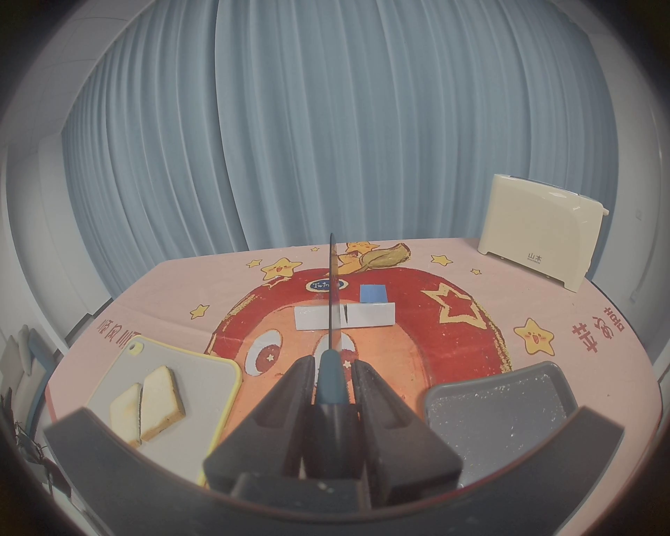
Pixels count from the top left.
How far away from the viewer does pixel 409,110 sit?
562 millimetres

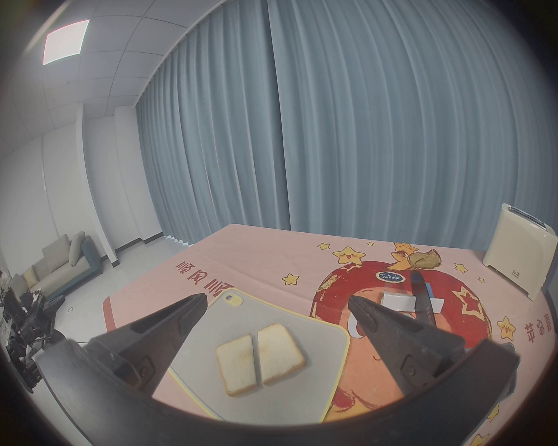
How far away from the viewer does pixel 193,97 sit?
1076 millimetres

